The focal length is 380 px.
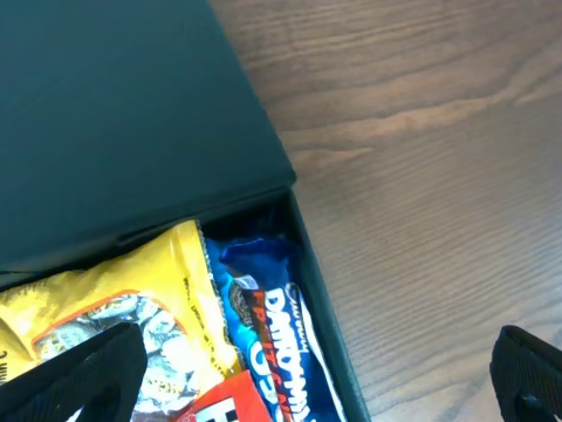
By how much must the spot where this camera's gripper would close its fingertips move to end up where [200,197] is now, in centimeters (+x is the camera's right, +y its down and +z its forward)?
(-4.2, -4.0, 7.4)

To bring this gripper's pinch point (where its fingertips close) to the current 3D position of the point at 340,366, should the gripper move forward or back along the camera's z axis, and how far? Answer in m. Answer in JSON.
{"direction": "forward", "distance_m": 0.084}

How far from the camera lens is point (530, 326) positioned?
0.903ft

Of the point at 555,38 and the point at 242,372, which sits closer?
the point at 242,372

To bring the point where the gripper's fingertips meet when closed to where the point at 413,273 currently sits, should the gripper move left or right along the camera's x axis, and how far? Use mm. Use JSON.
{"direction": "right", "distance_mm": 87}

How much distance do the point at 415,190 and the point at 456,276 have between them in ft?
0.23

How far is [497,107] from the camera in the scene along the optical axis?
29.3 centimetres

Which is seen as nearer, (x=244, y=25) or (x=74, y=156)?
(x=74, y=156)

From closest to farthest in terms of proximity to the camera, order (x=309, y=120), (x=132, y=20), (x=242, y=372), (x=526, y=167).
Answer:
(x=242, y=372)
(x=132, y=20)
(x=309, y=120)
(x=526, y=167)

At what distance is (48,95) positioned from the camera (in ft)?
0.65

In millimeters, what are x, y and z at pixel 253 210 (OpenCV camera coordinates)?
(-13, 0, 187)

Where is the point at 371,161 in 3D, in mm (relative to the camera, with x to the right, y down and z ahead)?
(66, -36, 268)

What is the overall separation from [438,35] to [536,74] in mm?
97

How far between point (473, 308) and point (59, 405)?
0.891 ft

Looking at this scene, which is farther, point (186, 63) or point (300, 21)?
point (300, 21)

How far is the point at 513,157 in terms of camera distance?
11.43 inches

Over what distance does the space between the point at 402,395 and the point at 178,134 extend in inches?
8.61

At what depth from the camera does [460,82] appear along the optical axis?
0.952ft

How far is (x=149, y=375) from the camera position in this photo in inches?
7.00

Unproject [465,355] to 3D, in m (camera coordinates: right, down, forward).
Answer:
(0.134, 0.105, 0.263)

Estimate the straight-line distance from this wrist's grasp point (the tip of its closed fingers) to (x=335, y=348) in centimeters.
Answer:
9.2

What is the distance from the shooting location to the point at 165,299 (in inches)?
6.81

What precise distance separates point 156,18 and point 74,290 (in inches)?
6.40

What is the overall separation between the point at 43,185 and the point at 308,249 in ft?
0.38

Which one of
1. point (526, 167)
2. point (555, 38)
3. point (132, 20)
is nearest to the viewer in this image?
point (132, 20)

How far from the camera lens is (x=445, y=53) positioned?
291 millimetres

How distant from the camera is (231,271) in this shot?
7.33 inches
